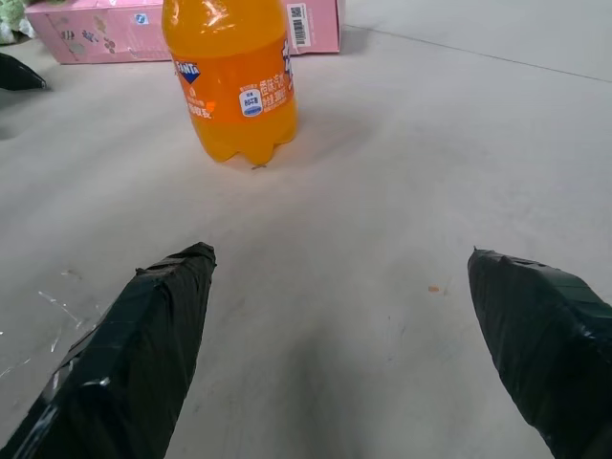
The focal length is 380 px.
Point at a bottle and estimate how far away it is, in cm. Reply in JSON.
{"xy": [228, 45], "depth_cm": 17.6}
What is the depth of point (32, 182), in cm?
22.6
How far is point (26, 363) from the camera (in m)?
0.14
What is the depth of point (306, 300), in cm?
15.0
